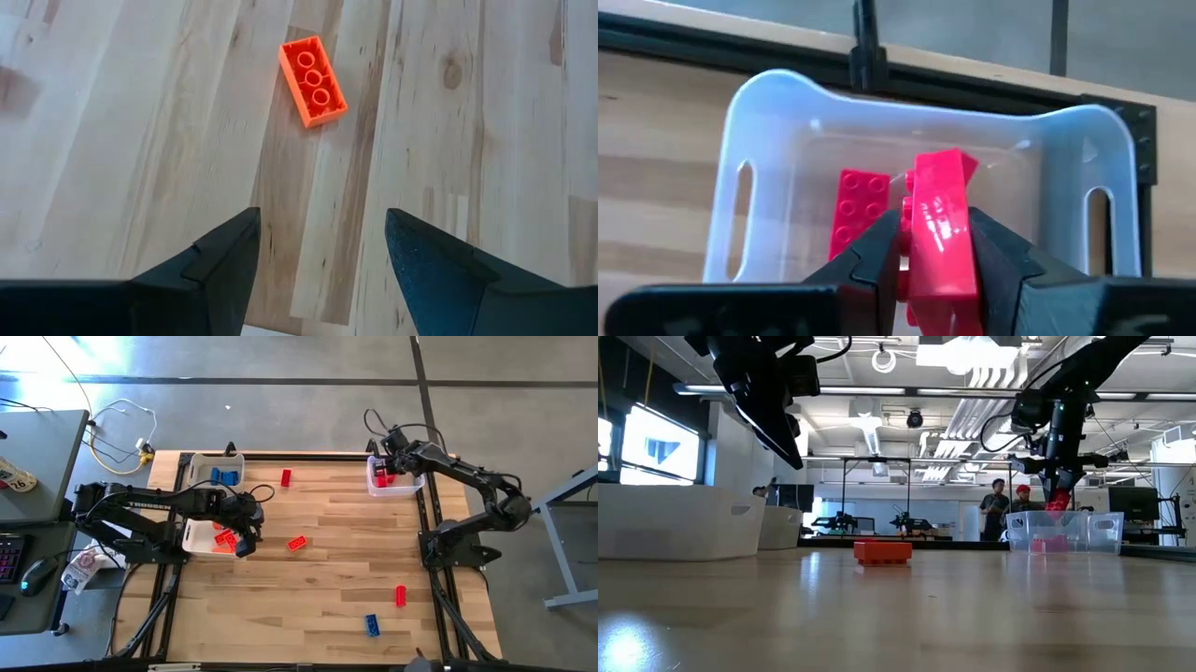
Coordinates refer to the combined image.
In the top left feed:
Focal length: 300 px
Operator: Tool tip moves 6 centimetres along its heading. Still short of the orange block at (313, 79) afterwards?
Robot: Yes.
